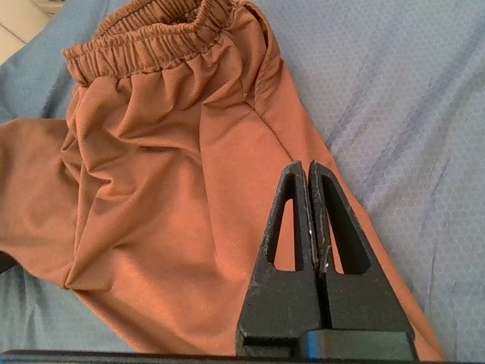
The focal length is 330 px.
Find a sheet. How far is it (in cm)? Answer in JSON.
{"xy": [448, 87], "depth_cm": 30.8}
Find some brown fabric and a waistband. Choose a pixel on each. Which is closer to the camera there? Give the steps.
Brown fabric: pixel (120, 195), depth ≈ 32.1 cm
Waistband: pixel (158, 32), depth ≈ 29.1 cm
Compare the depths: 29.1 < 32.1
Closer to the camera: waistband
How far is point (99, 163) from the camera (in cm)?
32.1
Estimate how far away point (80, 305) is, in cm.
33.9
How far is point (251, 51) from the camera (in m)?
0.326
